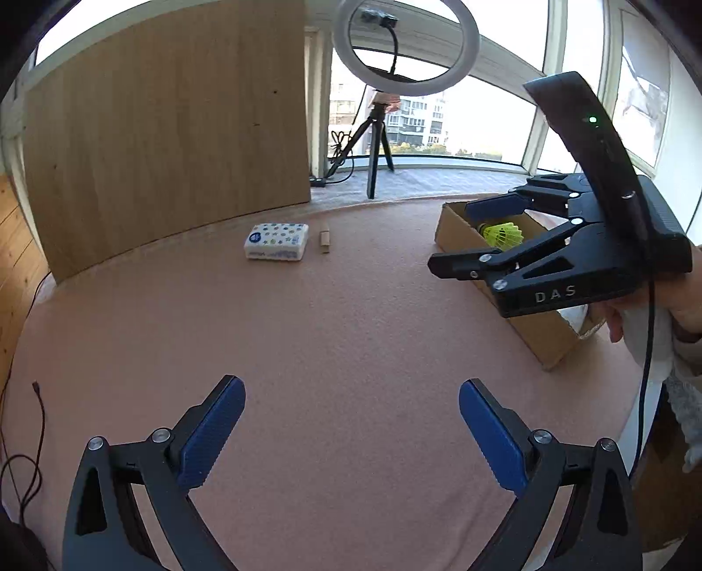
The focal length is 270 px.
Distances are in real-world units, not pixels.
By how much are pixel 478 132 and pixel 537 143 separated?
13.27 inches

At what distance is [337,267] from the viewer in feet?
1.092

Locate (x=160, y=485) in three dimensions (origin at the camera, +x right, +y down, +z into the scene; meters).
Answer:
(-0.049, 0.047, 0.043)

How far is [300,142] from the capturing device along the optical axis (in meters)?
0.388

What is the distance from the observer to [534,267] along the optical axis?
115mm

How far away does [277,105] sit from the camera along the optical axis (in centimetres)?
33.6

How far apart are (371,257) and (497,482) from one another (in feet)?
0.971

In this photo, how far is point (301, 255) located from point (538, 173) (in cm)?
117.3

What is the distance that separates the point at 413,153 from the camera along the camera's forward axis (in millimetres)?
675

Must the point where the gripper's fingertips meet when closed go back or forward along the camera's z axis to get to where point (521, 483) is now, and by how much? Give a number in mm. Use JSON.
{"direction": "back", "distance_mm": 80}

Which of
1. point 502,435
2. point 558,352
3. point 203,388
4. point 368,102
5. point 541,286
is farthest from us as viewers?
point 368,102

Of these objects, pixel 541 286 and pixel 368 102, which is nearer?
pixel 541 286

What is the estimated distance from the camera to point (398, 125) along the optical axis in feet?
1.951

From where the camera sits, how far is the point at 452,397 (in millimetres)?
218

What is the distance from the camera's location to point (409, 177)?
595 millimetres

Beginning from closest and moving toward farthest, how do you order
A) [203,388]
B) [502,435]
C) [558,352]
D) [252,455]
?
1. [502,435]
2. [252,455]
3. [203,388]
4. [558,352]

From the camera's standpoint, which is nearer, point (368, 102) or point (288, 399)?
point (288, 399)

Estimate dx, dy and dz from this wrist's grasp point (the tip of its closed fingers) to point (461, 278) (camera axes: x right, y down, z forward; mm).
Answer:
(74, -48, 41)

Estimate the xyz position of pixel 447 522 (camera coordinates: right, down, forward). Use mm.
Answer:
(70, 166, 140)

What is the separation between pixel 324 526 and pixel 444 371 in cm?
17.2

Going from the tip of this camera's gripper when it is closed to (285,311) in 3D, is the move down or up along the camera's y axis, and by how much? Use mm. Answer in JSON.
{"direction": "up", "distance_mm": 22}

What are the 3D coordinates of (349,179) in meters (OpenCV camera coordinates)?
(-0.006, -0.261, 0.552)

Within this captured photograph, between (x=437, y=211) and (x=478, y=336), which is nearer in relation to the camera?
(x=478, y=336)

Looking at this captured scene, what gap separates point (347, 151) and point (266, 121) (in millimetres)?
201

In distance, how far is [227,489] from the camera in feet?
0.491

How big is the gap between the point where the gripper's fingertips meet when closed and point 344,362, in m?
0.113

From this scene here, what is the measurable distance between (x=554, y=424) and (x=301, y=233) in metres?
0.367
